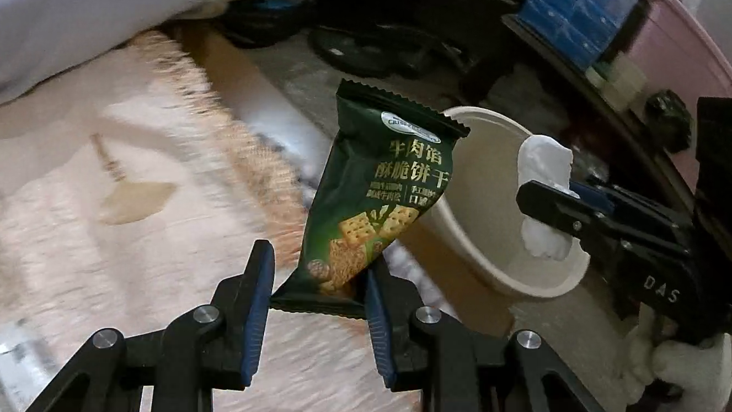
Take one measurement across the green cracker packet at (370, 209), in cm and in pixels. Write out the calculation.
True size ~ 7.7 cm
Opposite edges: (338, 314), (406, 99)
Size in the image = sqrt((406 - 338)**2 + (314 - 99)**2) = 225 px
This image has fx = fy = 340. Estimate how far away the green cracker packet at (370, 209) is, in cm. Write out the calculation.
Depth = focal length * true size / size in the image = 340 * 7.7 / 225 = 11.6 cm
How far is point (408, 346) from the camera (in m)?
0.07
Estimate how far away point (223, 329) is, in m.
0.08
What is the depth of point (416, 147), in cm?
10.9
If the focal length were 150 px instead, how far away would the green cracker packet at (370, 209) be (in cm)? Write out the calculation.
Depth = focal length * true size / size in the image = 150 * 7.7 / 225 = 5.1 cm
